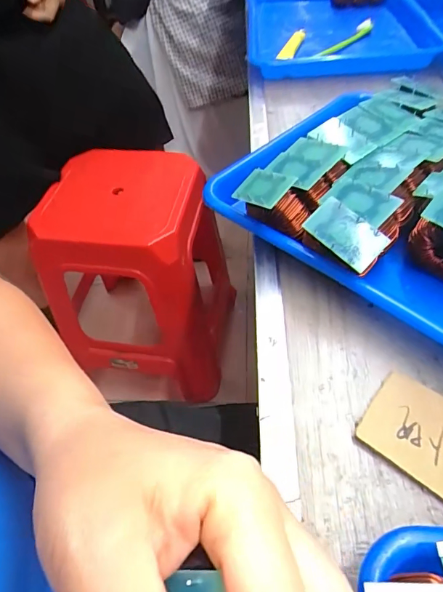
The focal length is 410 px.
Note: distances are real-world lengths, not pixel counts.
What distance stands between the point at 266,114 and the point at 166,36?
0.796 metres

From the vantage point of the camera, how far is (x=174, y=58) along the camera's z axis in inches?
44.24

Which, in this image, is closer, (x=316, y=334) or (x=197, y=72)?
(x=316, y=334)

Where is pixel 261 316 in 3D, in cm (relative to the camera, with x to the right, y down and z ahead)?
(2.9, 1.4, 29.4)

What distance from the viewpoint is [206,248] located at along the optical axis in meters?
1.133

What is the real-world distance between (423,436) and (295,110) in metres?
0.404

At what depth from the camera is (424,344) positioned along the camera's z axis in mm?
270

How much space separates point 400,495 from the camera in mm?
219

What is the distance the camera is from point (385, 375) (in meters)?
0.260

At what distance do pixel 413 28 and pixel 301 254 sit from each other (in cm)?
54.3

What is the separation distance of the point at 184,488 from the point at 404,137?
0.322 meters

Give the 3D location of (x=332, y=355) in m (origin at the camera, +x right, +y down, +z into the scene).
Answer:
(0.074, 0.039, 0.276)

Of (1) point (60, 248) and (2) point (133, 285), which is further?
(2) point (133, 285)

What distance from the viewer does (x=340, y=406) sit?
25.4cm

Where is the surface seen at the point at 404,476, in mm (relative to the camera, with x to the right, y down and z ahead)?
(99, 97, 224)

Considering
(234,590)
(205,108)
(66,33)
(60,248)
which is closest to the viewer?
(234,590)

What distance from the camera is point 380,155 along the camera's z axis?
0.324m

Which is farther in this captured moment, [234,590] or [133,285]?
[133,285]

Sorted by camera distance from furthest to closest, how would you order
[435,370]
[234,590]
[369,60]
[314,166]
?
[369,60] > [314,166] > [435,370] > [234,590]

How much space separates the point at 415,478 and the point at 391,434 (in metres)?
0.025

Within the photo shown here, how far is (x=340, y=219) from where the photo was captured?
0.894 feet

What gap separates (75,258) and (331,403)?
612 millimetres

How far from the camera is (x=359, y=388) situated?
25.8 cm
